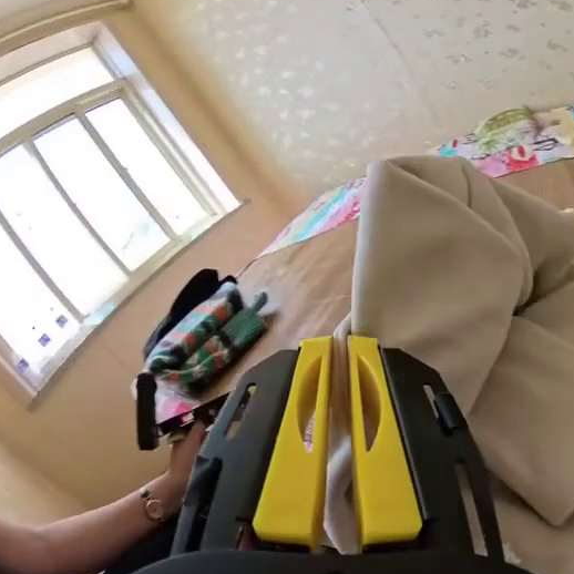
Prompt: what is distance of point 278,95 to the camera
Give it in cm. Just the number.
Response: 212.8

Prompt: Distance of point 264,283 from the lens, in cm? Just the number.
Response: 137.6

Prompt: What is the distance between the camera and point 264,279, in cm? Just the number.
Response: 141.1

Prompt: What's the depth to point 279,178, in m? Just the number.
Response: 2.678

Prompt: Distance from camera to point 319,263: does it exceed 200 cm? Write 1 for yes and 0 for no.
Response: 0

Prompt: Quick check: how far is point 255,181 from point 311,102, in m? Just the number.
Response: 0.914

